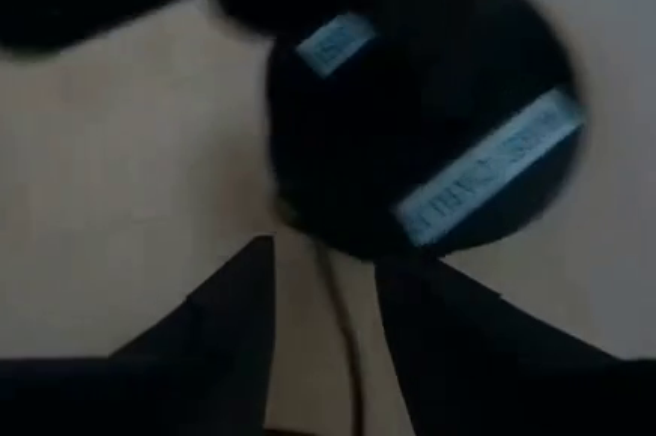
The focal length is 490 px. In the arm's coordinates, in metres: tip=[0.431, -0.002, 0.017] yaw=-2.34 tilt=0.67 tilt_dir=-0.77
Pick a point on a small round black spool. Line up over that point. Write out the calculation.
Small round black spool: pixel (375, 122)
Where the gripper would land: (328, 250)
Error right in the image ~ 0.008 m
Error up in the image ~ 0.023 m
Image right, in the arm's axes = (cos(yaw), sin(yaw)) = (cos(-2.34), sin(-2.34)) = (-0.696, -0.718)
Image up, in the arm's axes = (-sin(yaw), cos(yaw)) = (0.718, -0.696)
Move = error right * image right + error up * image up = 0.008 * (-0.696, -0.718) + 0.023 * (0.718, -0.696) = (0.011, -0.022) m
Goal = tip + move = (0.431, -0.002) + (0.011, -0.022) = (0.442, -0.024) m
Distance to move = sqrt(0.011**2 + (-0.022)**2) = 0.025 m
Lined up already (within 0.02 m)? 0.025 >= 0.02, so no
